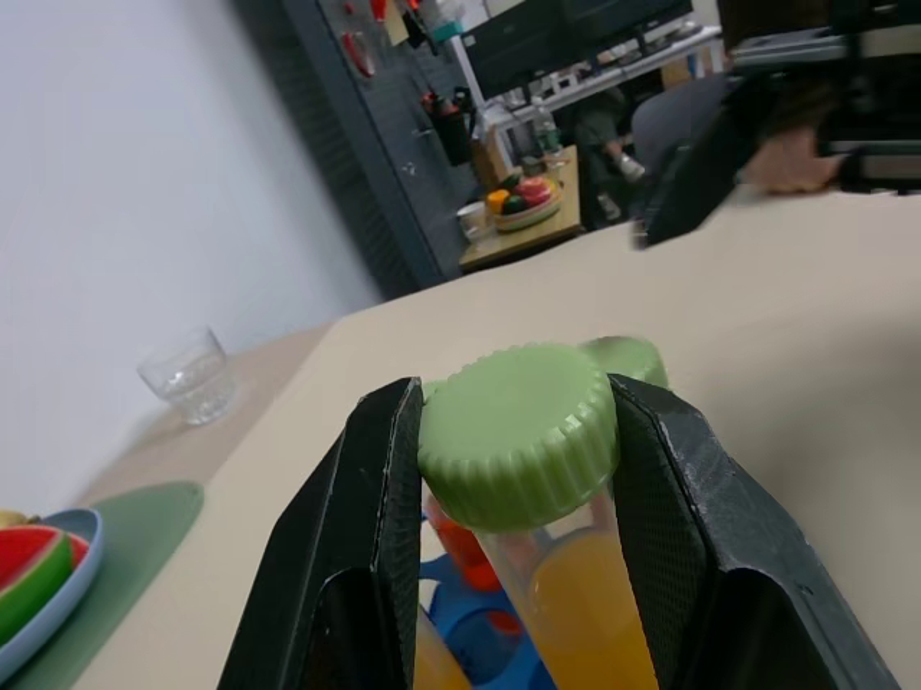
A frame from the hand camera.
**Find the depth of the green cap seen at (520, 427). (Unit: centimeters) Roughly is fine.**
8

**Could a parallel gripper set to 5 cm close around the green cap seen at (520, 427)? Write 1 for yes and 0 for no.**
1

